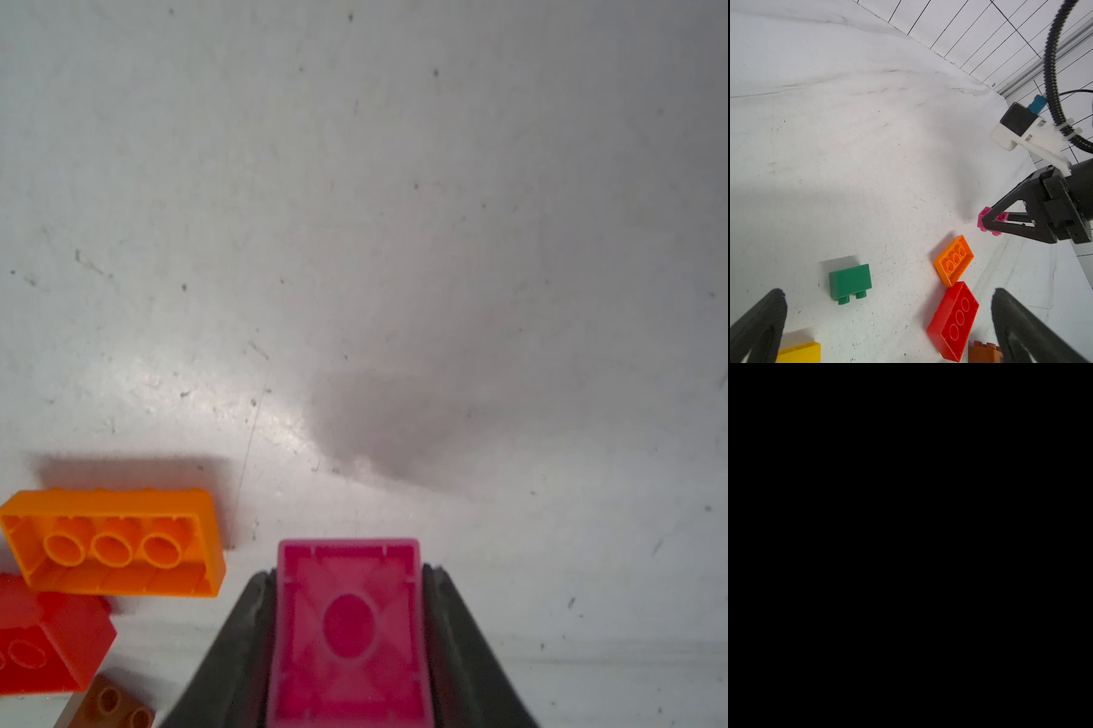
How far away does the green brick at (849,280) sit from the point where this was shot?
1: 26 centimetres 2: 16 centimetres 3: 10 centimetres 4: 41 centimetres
2
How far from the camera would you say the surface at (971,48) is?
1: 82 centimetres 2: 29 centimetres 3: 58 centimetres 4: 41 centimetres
3
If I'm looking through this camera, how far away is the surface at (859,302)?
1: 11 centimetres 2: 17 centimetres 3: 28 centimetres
2
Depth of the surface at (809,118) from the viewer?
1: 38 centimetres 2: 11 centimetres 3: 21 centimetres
3
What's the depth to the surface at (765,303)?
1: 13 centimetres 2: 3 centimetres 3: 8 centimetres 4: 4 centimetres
3
